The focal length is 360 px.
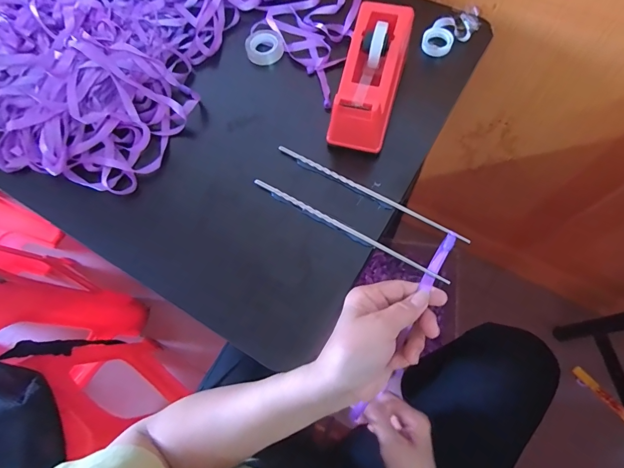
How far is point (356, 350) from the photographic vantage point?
0.940 ft

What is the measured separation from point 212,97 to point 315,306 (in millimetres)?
302

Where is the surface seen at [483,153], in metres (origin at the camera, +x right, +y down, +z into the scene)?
(0.350, -0.165, 0.733)

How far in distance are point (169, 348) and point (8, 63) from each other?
85.5 centimetres

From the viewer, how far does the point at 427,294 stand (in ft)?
1.060

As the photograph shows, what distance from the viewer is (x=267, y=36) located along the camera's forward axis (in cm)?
47.0

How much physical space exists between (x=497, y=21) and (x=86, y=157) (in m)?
0.561

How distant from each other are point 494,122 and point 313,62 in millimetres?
382

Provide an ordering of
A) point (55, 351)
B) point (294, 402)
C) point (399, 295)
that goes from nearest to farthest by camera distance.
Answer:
point (294, 402)
point (399, 295)
point (55, 351)

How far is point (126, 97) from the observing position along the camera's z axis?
0.436 m

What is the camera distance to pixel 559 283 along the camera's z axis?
0.985m

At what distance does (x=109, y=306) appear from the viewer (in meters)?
1.093

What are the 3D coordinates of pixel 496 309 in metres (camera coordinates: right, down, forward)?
(0.576, 0.238, 1.119)

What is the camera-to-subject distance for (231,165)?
407 millimetres

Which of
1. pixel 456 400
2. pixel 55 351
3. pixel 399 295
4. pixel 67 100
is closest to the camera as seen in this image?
pixel 399 295

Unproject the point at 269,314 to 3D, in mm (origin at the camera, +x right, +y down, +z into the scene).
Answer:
(-41, 77, 343)

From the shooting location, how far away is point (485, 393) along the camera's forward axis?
561 mm

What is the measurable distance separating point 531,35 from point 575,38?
52 mm

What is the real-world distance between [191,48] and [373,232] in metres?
0.346

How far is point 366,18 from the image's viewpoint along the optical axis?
38.4 cm

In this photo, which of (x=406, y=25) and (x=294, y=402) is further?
(x=406, y=25)

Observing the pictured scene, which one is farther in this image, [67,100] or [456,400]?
[456,400]

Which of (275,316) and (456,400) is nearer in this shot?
(275,316)
